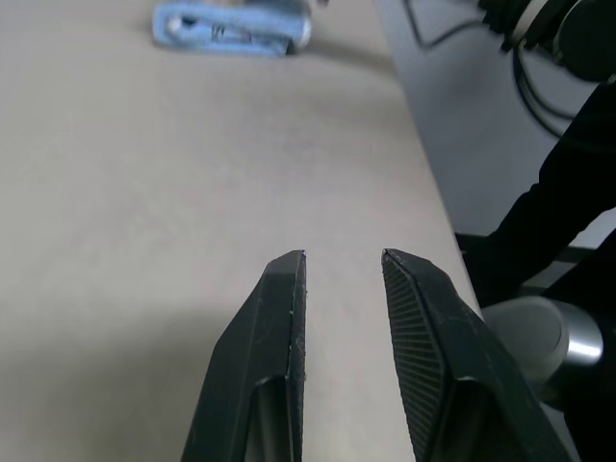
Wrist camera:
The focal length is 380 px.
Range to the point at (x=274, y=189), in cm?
24.2

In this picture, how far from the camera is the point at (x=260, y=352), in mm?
62

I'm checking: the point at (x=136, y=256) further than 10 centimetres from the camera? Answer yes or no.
Yes

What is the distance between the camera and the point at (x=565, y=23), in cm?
25.7

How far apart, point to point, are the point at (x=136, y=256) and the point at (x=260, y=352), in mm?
153

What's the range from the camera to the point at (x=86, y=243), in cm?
19.7

